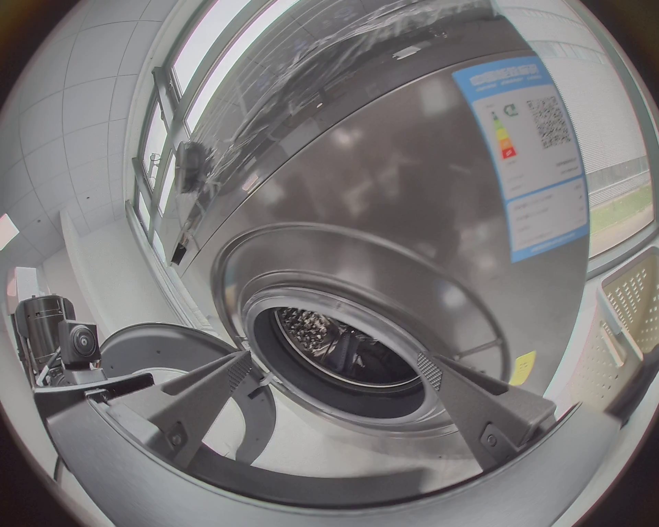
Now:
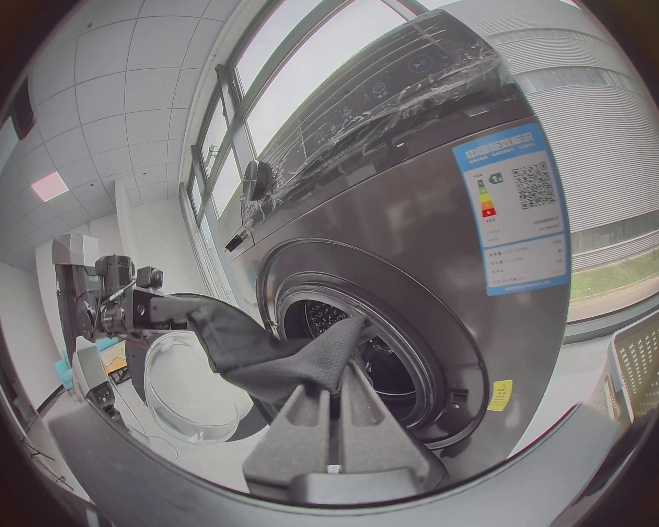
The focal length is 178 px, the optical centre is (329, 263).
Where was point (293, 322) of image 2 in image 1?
[265, 334]
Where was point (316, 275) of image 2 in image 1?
[280, 274]
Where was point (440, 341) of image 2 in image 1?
[454, 327]
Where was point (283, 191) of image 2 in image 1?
[220, 169]
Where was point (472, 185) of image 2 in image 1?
[484, 118]
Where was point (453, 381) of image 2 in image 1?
[467, 366]
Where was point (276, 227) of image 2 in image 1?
[219, 221]
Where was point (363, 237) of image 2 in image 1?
[339, 209]
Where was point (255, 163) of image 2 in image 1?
[184, 144]
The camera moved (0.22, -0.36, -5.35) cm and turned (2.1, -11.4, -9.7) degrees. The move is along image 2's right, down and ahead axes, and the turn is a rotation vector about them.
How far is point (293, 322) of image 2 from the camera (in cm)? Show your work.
In image 1: (265, 334)
Lens distortion: small
With the camera's turn undone = (265, 334) rotated by (-2.1, 11.4, 9.7) degrees = (291, 329)
Parallax in y = 329 - 322 = 7 px, too small to triangulate
Depth by eye ≈ 38.2 cm
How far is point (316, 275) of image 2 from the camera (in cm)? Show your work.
In image 1: (280, 274)
Lens distortion: small
With the camera's turn undone = (280, 274) rotated by (-2.1, 11.4, 9.7) degrees = (315, 275)
Parallax in x = 315 - 316 = -1 px, too small to triangulate
Depth by eye ≈ 24.2 cm
